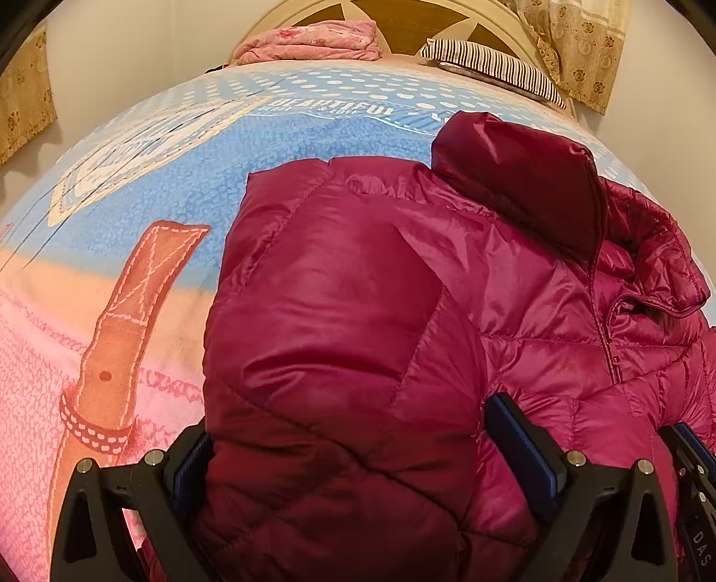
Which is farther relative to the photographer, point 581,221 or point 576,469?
point 581,221

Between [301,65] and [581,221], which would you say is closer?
[581,221]

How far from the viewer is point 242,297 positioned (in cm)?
7.4

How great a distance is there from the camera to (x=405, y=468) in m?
0.06

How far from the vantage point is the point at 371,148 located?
0.764 feet

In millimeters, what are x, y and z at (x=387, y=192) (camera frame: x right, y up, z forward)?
(15, 49, 138)

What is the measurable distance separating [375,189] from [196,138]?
244 millimetres

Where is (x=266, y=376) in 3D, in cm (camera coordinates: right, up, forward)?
(-2.2, -2.0, 6.3)

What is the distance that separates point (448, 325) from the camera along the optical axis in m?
0.09

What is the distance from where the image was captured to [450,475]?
6.2 centimetres

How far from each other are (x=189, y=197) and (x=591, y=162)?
233 mm

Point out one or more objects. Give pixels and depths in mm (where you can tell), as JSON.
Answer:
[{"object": "folded pink blanket", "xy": [312, 40]}, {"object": "bed cover", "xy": [170, 174], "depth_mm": 199}, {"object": "striped pillow", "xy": [492, 65]}, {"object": "jacket", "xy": [360, 293], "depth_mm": 76}]

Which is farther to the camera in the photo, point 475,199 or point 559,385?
point 475,199

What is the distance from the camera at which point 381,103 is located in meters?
0.35

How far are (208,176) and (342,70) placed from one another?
0.62m

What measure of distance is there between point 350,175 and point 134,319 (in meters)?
0.13

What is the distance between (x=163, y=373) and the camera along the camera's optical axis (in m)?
0.10

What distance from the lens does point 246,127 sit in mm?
261
